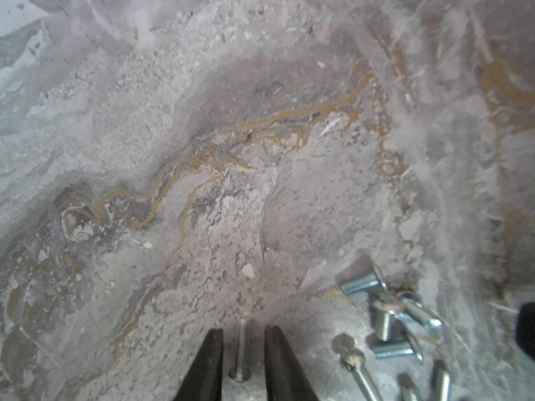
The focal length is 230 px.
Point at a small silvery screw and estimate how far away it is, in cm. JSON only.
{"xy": [408, 346], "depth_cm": 8.7}
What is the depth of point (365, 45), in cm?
8.7
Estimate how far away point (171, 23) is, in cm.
9.5
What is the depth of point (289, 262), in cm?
9.2
